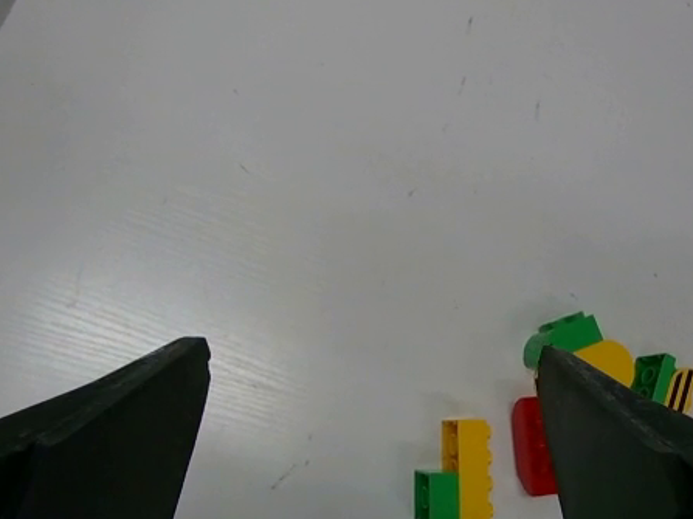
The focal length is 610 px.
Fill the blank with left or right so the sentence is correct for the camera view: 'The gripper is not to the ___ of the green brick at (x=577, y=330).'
right
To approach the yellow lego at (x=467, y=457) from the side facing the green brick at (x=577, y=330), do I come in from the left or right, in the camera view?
right
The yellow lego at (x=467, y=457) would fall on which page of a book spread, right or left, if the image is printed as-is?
right
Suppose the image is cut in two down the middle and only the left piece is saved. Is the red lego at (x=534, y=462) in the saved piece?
no
